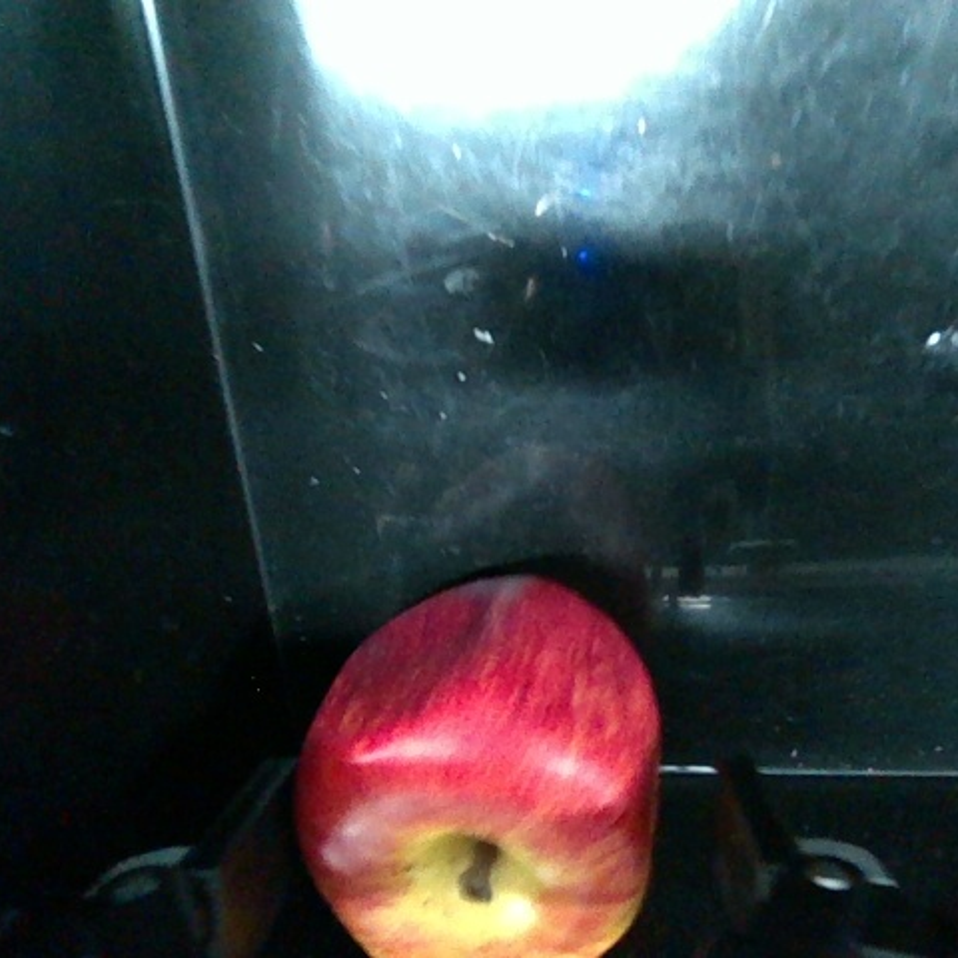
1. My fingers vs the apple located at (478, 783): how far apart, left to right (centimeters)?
0.3 to the left
